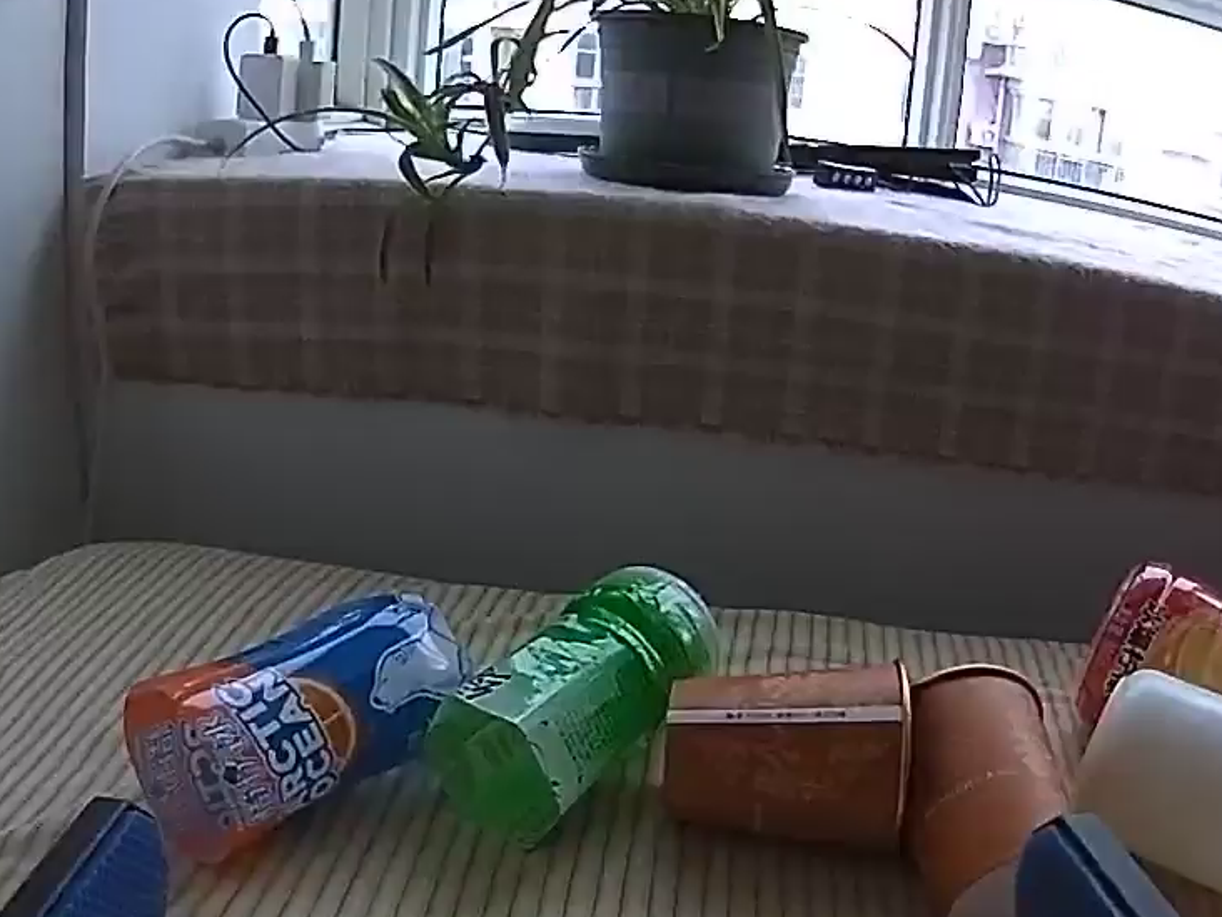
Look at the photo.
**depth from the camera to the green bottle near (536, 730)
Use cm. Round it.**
~34 cm

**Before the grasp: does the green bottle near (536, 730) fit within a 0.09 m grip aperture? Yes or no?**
yes

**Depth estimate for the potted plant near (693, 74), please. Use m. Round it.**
~0.61 m

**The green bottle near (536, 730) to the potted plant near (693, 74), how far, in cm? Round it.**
~46 cm

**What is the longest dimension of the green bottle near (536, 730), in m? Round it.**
~0.12 m

